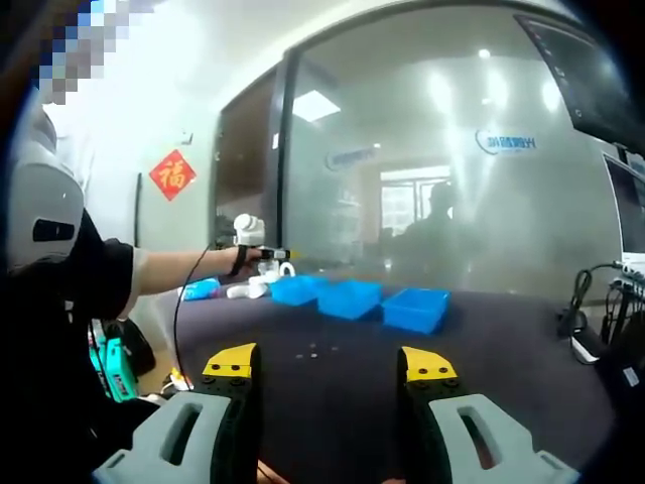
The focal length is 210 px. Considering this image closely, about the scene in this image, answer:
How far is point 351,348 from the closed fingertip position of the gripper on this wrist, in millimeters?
247

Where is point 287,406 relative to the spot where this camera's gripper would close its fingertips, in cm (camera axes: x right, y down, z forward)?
(-6.6, 13.2, 7.1)

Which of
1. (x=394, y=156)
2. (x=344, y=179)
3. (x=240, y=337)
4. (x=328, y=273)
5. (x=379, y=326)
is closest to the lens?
(x=240, y=337)

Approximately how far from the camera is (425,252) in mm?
705

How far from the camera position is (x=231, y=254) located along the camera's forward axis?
454 mm

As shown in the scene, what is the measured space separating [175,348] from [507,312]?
2.420ft

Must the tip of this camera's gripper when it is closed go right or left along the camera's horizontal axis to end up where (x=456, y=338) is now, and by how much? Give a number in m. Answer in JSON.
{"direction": "right", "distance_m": 0.220}

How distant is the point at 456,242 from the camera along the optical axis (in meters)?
0.637

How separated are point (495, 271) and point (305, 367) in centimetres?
64.9

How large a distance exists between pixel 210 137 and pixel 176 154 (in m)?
0.364

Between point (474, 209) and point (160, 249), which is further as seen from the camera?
point (160, 249)

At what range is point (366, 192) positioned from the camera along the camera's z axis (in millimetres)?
819

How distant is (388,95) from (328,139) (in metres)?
0.351

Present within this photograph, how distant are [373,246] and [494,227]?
1.525 feet

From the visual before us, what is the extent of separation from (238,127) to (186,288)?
147.4 cm

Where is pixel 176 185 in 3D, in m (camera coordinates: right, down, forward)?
(-1.324, -0.538, 1.391)

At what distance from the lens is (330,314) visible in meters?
0.510

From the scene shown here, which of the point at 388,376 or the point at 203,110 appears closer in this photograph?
the point at 388,376

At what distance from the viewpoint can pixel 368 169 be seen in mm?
802

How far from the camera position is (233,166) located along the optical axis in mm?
1500

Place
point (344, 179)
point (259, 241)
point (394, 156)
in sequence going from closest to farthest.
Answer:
point (259, 241) < point (394, 156) < point (344, 179)

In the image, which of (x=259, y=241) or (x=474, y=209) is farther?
(x=474, y=209)

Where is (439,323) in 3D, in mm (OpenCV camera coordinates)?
(234, 164, 408)

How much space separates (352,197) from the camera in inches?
33.90

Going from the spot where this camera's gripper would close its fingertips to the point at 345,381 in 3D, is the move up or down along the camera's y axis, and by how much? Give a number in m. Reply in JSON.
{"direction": "down", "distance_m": 0.126}

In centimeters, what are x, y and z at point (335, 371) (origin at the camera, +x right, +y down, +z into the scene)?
(0.2, 18.0, 27.6)

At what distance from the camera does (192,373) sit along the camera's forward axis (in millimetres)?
231
